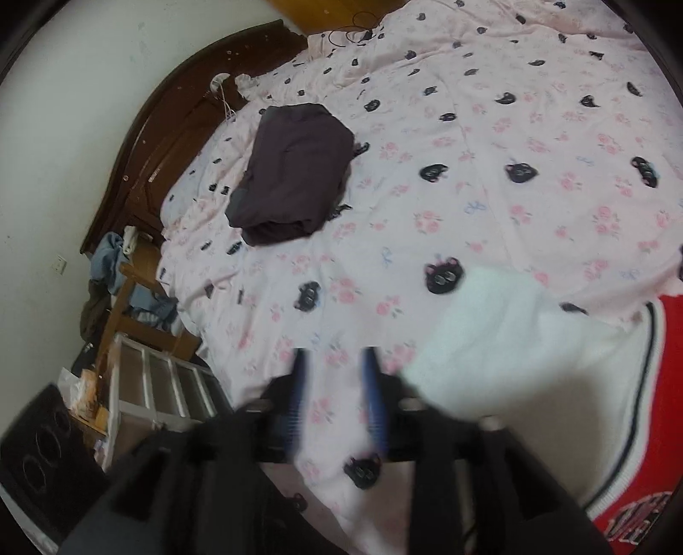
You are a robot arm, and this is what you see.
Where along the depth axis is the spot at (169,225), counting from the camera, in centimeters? 82.5
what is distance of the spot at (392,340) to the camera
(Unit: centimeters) 18.8
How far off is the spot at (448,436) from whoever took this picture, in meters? 0.063
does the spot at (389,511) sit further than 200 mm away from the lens no
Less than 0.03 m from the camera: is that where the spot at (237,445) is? no
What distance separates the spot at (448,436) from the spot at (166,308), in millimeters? 860
